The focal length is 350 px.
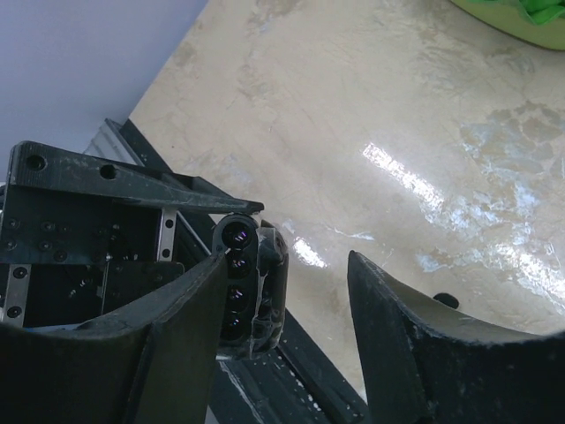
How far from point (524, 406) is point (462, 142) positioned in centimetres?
34.5

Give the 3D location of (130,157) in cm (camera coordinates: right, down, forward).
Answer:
(-27.1, -10.1, 58.7)

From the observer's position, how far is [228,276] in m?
0.161

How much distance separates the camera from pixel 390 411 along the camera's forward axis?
0.282 feet

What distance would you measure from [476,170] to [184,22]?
1.792 feet

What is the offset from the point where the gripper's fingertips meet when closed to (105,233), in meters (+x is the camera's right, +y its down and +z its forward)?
(-0.105, -0.009, 0.049)

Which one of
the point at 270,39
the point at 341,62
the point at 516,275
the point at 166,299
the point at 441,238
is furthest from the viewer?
the point at 270,39

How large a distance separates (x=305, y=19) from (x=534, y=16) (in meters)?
0.313

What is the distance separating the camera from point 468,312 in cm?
30.8

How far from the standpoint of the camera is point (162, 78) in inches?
23.69

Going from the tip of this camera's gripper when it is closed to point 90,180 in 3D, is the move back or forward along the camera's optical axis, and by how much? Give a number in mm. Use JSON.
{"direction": "forward", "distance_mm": 25}

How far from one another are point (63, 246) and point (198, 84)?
0.434 meters

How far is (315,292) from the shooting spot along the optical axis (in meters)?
0.382

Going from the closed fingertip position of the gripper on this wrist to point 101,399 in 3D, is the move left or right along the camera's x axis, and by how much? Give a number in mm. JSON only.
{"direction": "left", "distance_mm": 29}

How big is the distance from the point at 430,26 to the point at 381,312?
1.310ft

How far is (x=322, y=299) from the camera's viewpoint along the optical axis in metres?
0.376

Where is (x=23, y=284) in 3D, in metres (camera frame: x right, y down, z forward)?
(-0.138, 0.035, 0.178)

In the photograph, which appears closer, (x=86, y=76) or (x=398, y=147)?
(x=398, y=147)

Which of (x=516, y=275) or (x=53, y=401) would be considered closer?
(x=53, y=401)

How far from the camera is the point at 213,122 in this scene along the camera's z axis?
517mm

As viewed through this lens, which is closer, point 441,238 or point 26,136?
point 441,238

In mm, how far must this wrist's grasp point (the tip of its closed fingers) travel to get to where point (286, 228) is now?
267

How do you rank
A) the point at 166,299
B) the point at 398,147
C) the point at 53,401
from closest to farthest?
the point at 53,401, the point at 166,299, the point at 398,147

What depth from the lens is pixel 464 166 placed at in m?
0.336

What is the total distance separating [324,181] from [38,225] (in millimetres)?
289

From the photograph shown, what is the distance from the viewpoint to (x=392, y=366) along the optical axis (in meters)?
0.084

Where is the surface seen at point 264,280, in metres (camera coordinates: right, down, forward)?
(-0.011, 0.029, 0.158)
